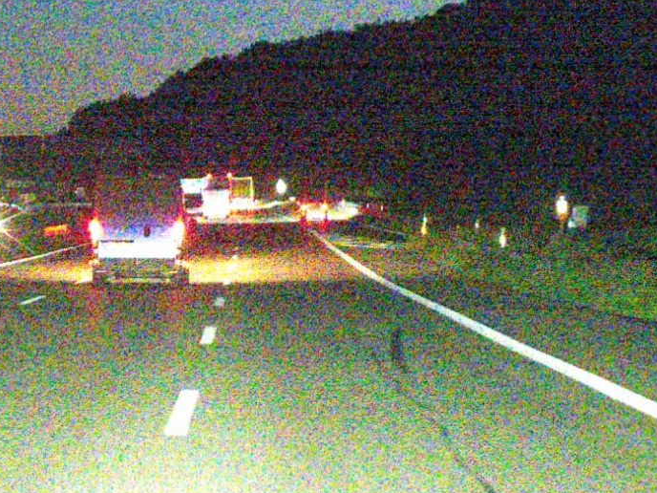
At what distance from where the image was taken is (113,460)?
69.7 ft

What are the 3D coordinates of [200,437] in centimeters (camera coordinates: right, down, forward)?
(-93, 137, 2375)

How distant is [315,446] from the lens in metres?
22.7

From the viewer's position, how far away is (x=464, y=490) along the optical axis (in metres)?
19.3

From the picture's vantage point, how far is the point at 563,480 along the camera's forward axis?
20.0 metres

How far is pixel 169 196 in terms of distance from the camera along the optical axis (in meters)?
69.2

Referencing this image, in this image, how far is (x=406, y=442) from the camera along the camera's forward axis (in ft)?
76.5

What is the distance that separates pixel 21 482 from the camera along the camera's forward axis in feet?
62.9

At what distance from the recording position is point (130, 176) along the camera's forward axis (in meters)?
69.3

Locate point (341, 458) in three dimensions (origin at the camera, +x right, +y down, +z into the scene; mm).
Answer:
(85, 1392, 21656)

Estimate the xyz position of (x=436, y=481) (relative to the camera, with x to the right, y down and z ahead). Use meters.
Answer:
(0.65, 1.40, 19.77)

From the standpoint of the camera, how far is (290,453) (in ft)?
72.8
